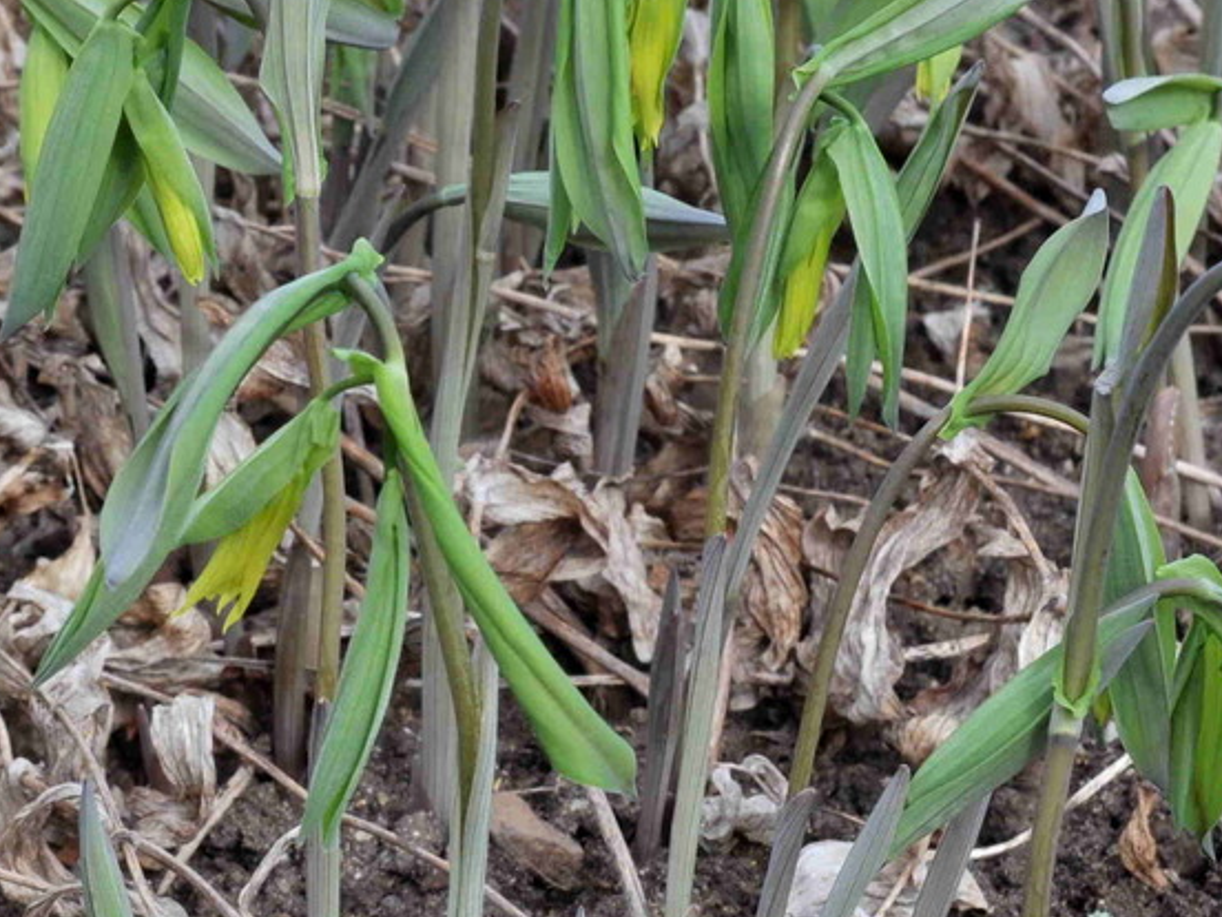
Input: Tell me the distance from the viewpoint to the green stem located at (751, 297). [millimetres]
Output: 844 mm.
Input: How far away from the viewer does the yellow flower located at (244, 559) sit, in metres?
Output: 0.751 m.
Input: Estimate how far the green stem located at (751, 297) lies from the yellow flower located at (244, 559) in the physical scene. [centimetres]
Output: 13.9 cm.
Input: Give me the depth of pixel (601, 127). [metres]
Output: 0.802 m.
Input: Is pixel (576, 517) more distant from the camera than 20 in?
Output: Yes.
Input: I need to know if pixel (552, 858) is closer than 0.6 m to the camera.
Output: No.
